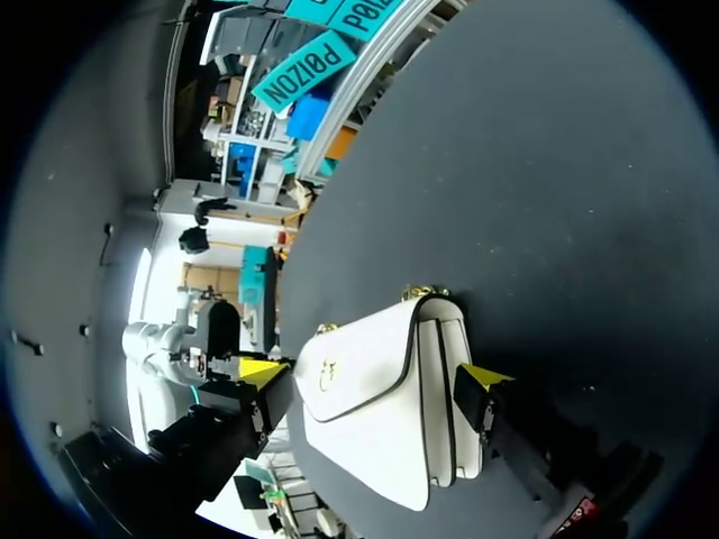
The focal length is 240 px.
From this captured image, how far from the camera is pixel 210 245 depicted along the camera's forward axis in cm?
268.3

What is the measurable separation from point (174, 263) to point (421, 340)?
150.01 inches

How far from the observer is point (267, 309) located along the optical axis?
1337mm

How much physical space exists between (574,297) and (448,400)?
0.09 m

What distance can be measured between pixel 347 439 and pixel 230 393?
131 mm

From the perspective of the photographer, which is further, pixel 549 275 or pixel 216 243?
pixel 216 243

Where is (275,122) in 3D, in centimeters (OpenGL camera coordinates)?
(-107.6, 173.9, -207.6)

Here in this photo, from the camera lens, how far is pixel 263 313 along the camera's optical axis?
1318 millimetres

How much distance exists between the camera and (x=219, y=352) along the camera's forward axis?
0.845 feet

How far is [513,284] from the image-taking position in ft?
0.41

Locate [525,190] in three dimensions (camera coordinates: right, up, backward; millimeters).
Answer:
(97, 56, -121)

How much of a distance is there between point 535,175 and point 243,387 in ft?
0.62

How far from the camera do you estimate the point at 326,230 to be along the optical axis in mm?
434

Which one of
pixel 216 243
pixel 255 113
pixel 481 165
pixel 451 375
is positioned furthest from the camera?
pixel 216 243

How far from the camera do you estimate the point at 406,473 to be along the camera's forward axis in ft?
0.34

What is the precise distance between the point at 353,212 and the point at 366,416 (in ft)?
0.90

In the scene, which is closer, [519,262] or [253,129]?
[519,262]

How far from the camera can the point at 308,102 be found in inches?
25.84

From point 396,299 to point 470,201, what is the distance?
0.11m

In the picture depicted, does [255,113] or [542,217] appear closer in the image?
[542,217]

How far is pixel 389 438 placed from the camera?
122 mm

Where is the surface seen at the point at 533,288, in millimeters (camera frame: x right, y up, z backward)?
(93, -5, -115)

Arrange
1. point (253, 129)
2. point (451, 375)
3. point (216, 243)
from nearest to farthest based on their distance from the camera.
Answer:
point (451, 375) < point (253, 129) < point (216, 243)
